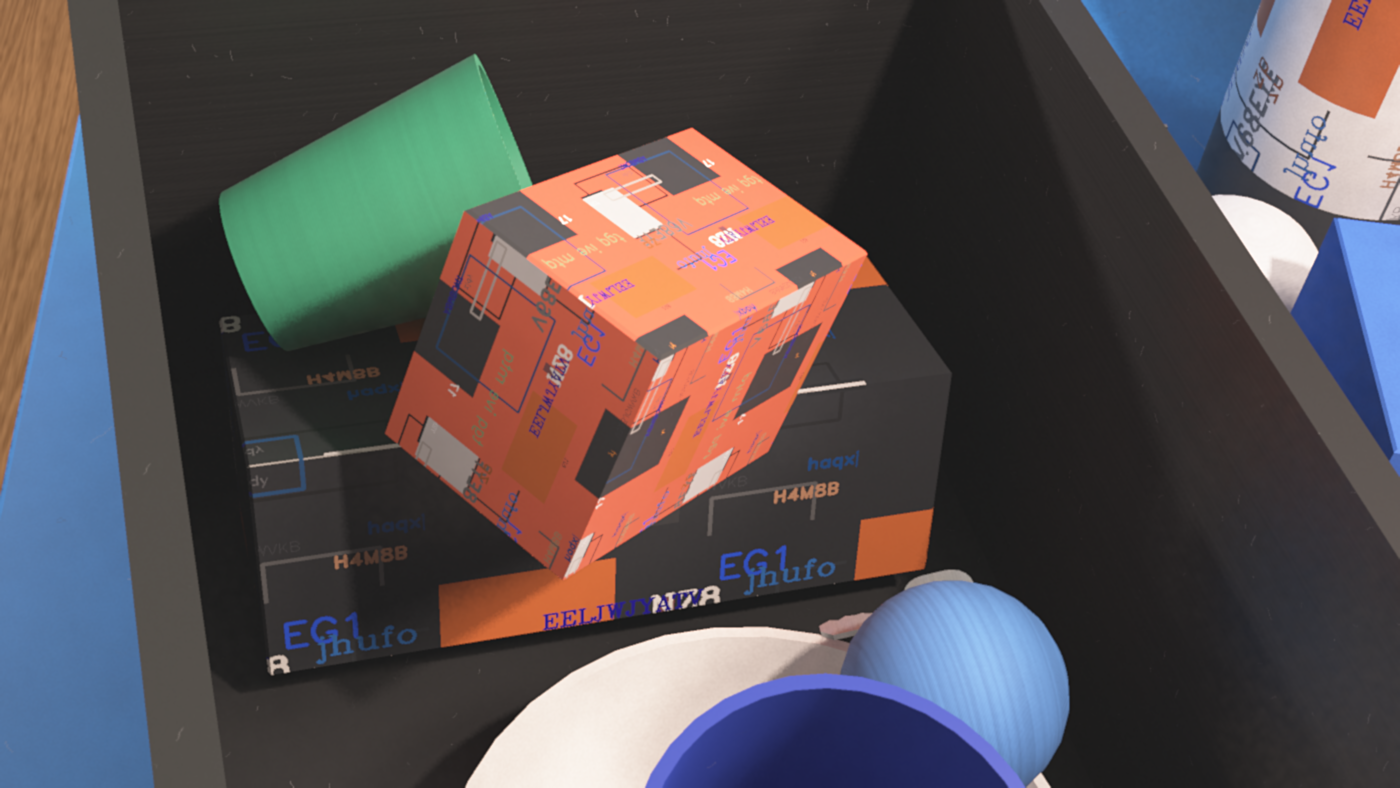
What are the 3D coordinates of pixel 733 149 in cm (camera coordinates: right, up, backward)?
(1.0, 7.7, -61.3)

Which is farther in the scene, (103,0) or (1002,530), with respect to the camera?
(1002,530)

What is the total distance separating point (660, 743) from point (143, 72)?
22.9cm

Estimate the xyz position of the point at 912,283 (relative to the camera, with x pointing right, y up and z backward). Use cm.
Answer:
(6.9, 3.6, -63.7)

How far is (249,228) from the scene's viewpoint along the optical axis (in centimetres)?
50.6

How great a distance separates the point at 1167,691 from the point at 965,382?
0.134m

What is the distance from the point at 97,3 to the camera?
479mm

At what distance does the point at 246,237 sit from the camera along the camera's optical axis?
506 millimetres

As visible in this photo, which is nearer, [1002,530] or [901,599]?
[901,599]

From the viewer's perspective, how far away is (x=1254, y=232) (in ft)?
2.070

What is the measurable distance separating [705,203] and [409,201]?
7.7 cm

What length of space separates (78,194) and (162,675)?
0.370m

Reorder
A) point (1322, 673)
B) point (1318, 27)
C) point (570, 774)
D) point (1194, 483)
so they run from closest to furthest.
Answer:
1. point (1322, 673)
2. point (1194, 483)
3. point (570, 774)
4. point (1318, 27)

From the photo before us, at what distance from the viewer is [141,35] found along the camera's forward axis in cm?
52.3

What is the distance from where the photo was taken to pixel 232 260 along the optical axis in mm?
590

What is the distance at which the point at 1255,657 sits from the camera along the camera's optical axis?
0.461 meters

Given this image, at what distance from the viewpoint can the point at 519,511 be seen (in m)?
0.463
